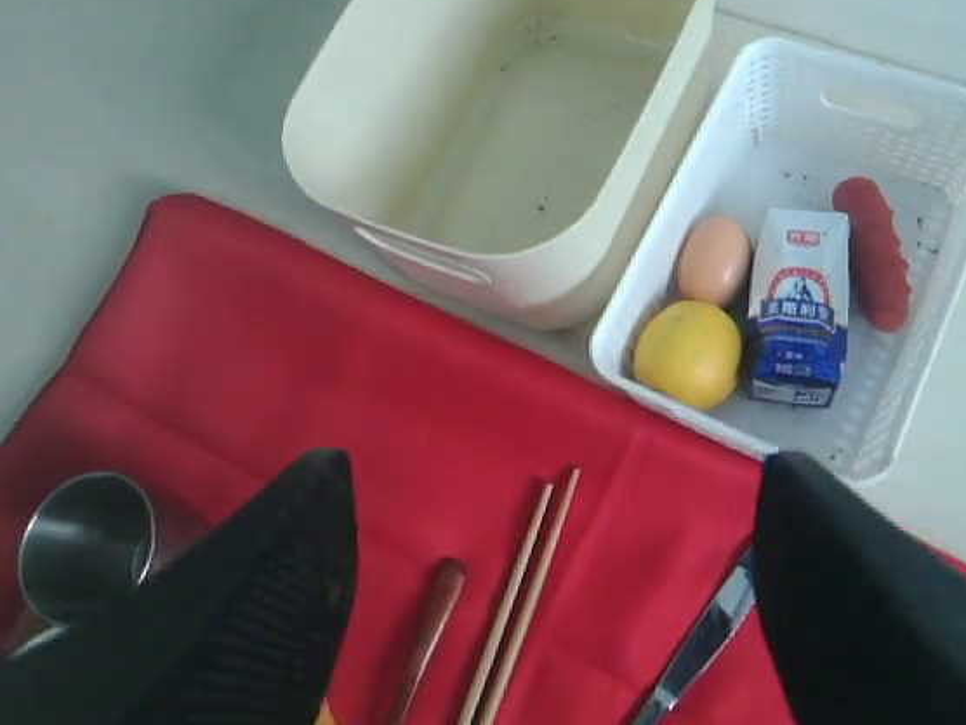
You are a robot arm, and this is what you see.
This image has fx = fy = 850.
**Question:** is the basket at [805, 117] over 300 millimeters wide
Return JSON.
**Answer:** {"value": false}

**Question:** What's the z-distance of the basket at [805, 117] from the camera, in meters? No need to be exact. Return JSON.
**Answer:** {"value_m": 0.51}

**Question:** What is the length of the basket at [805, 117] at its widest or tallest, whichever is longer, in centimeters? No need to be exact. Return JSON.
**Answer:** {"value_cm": 22}

